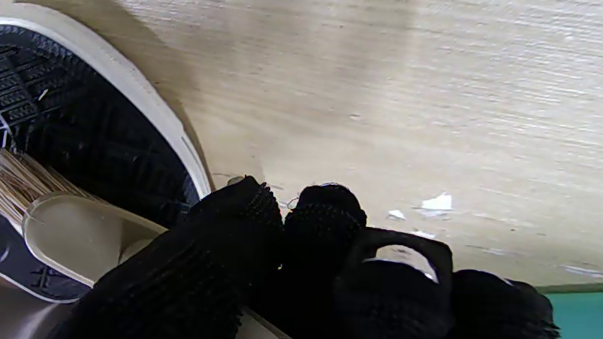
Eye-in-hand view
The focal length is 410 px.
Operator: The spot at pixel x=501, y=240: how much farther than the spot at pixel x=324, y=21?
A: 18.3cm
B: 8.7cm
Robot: B
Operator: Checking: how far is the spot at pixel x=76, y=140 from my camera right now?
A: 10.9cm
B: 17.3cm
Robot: B
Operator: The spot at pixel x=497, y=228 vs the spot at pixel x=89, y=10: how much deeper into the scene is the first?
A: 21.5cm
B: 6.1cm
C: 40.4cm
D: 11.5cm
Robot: B
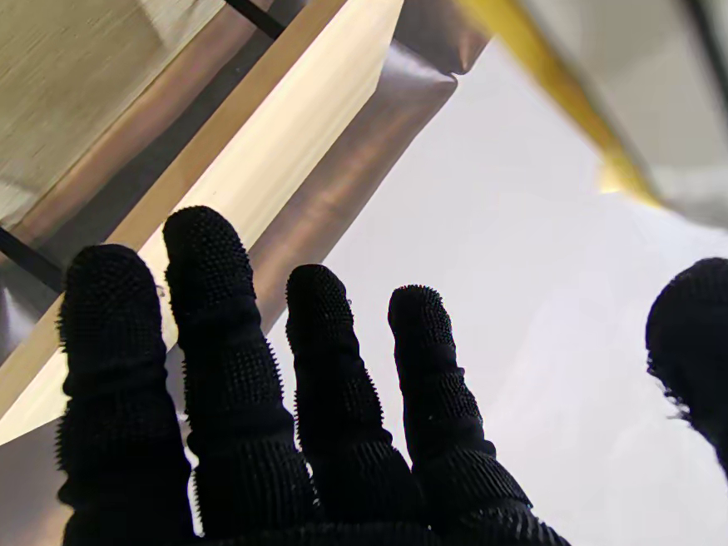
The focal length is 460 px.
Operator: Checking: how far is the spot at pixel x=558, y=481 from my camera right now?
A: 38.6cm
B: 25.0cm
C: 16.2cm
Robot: A
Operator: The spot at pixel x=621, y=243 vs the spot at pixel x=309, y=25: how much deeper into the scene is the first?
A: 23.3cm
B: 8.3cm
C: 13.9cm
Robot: A
